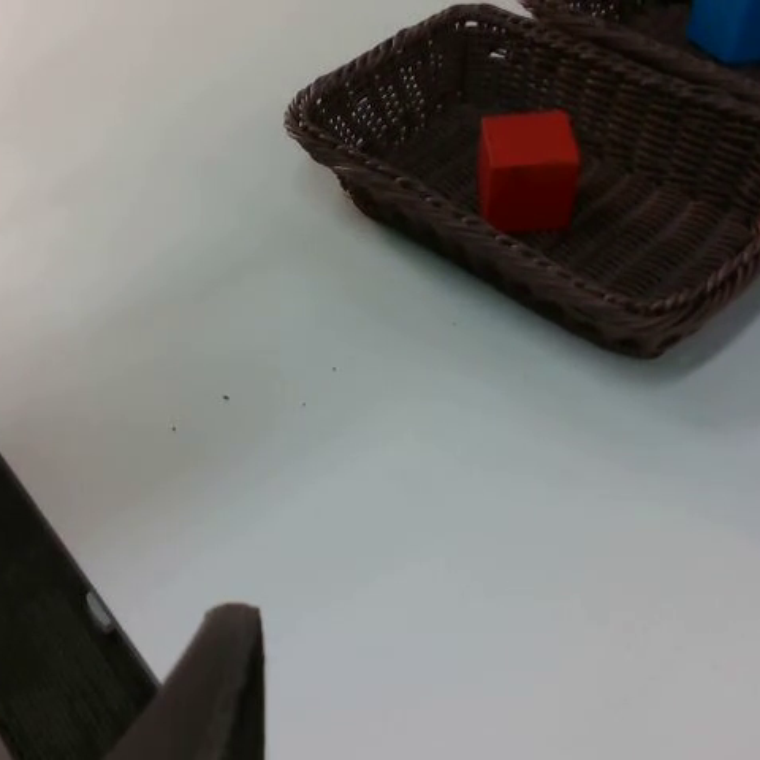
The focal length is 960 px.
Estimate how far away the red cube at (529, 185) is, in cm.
55.4
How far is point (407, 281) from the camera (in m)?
0.583
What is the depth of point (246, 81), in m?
0.750
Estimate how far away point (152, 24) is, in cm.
82.2
